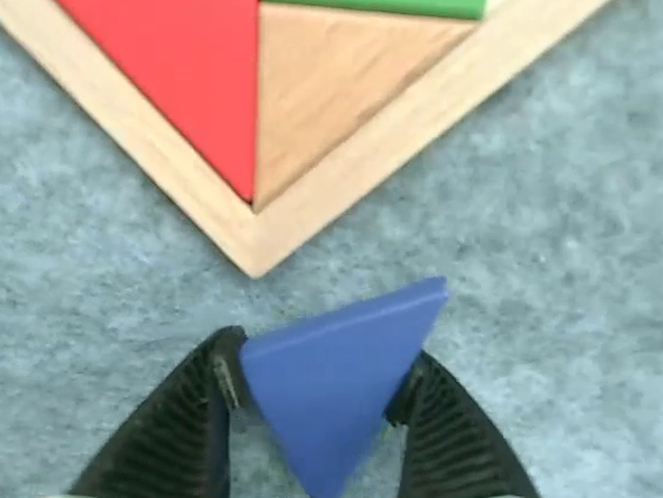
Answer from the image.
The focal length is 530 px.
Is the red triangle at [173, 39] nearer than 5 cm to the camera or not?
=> No
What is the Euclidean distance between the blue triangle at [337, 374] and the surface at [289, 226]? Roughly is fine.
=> Approximately 3 cm
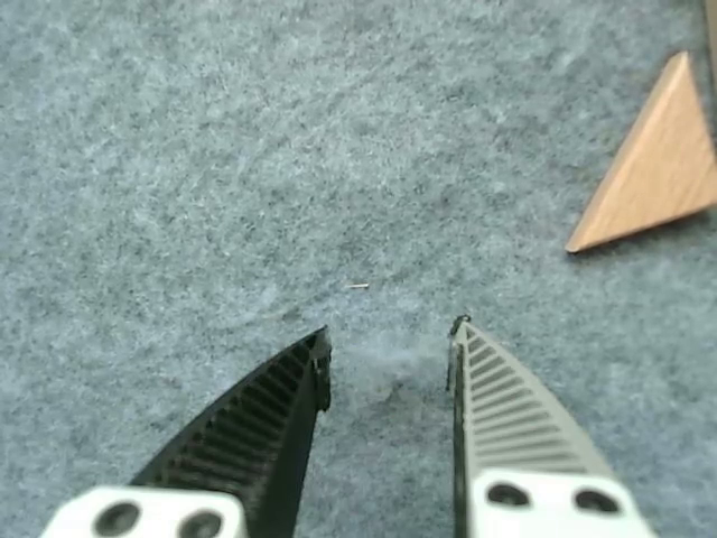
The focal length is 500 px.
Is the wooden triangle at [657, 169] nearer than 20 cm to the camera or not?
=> Yes
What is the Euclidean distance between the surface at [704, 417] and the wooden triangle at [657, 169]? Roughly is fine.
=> Approximately 6 cm
